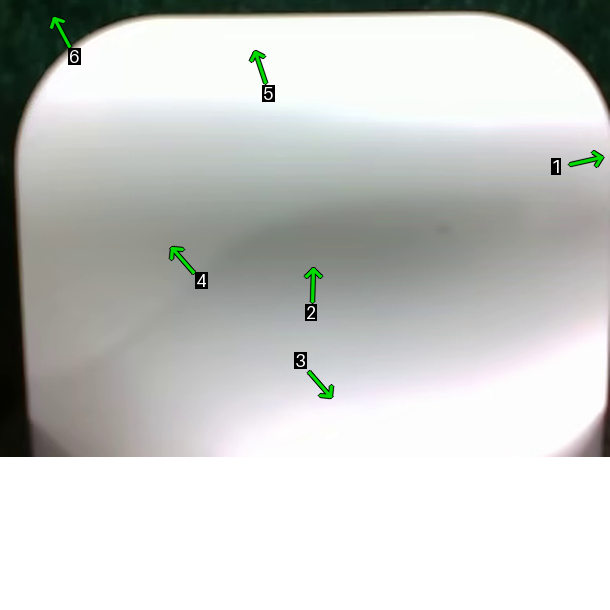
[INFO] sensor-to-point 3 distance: 9.5 centimeters
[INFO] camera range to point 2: 9.2 centimeters
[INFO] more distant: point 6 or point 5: point 6
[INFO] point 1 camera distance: 9.3 centimeters
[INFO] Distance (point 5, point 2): 2.2 centimeters
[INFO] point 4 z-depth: 9.1 centimeters
